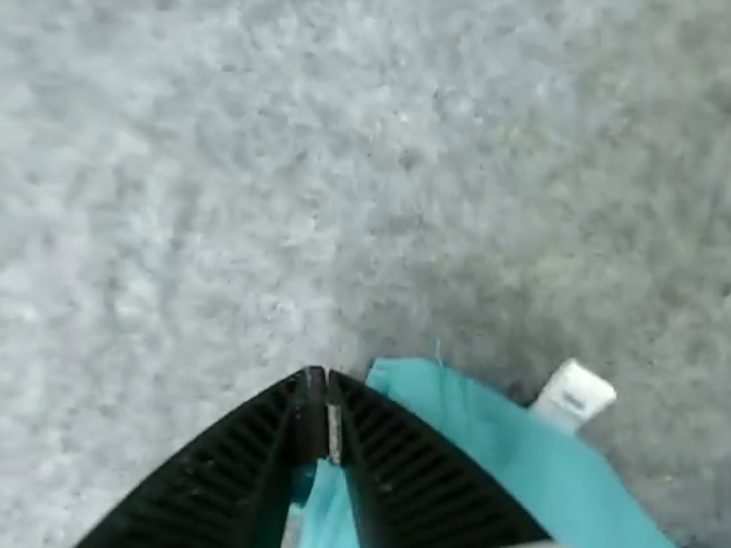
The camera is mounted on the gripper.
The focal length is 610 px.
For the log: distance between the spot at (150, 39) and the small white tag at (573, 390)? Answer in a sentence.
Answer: The small white tag at (573, 390) lies at a distance from the spot at (150, 39) of about 11.7cm.
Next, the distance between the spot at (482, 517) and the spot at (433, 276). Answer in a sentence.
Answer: The spot at (482, 517) and the spot at (433, 276) are 5.7cm apart.
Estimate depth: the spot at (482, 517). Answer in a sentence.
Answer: In camera coordinates, the spot at (482, 517) has a depth of 8.7cm.
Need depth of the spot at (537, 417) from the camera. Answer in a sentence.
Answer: The estimated depth of the spot at (537, 417) from the camera is 14.3cm.
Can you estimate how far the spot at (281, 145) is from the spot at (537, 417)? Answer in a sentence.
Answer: The spot at (537, 417) and the spot at (281, 145) sit about 8.4cm from each other.
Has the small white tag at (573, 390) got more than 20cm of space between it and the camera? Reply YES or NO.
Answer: NO
